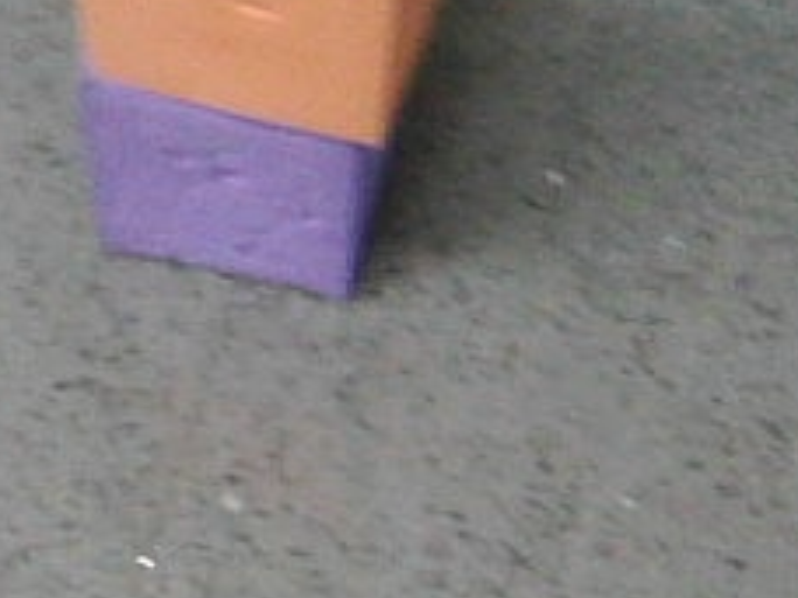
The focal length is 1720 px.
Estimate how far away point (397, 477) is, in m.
0.373
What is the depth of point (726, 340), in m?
0.387
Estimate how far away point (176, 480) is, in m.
0.373
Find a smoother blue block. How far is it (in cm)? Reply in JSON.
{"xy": [208, 187], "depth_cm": 36.4}
